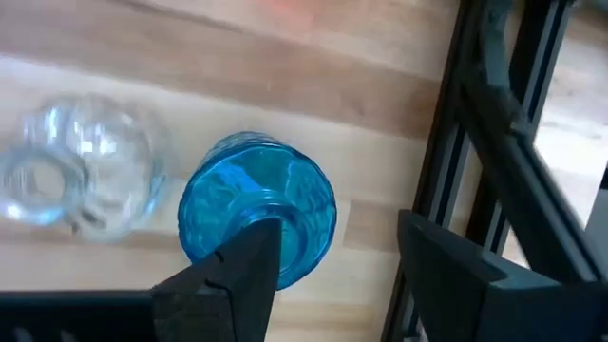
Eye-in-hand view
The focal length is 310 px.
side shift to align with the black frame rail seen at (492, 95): 10 centimeters right
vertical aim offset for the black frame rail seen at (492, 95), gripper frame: 3 centimeters up
